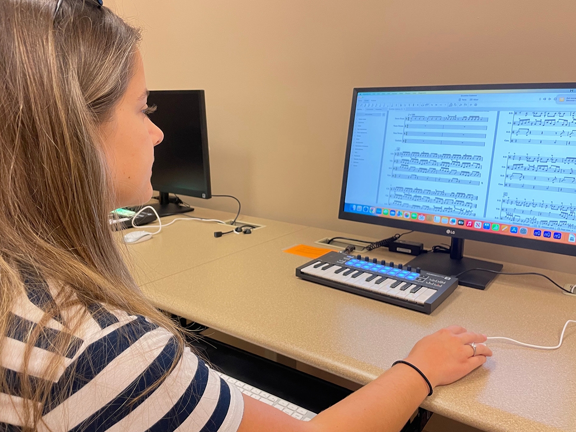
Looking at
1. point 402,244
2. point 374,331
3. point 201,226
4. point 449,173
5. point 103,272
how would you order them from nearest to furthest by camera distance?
point 103,272, point 374,331, point 449,173, point 402,244, point 201,226

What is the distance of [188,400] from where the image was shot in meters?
0.45

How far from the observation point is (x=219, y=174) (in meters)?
1.83

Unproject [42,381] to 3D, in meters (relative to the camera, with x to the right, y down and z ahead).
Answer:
(-0.22, 0.15, 0.39)

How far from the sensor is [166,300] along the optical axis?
3.05 feet

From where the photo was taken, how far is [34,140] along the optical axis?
47 cm

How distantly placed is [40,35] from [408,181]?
866 millimetres

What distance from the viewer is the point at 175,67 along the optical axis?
1.88 metres

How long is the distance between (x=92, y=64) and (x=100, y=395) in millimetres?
384

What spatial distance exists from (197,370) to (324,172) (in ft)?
3.62

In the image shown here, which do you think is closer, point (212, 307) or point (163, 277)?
point (212, 307)

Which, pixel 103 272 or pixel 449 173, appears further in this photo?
pixel 449 173

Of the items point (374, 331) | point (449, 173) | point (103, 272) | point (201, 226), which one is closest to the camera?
point (103, 272)

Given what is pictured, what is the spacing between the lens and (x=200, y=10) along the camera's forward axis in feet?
5.63

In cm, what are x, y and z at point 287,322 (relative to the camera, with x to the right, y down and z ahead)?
(0, 20, 82)

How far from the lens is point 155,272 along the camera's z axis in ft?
3.52

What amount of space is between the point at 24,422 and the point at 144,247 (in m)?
0.91

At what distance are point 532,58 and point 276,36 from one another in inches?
32.4

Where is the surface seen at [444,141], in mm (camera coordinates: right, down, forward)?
(382, -183, 1048)

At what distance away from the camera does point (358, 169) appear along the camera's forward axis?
1.18 meters

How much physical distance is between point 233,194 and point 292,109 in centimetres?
47

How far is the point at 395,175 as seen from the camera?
112cm

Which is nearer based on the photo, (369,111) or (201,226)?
(369,111)
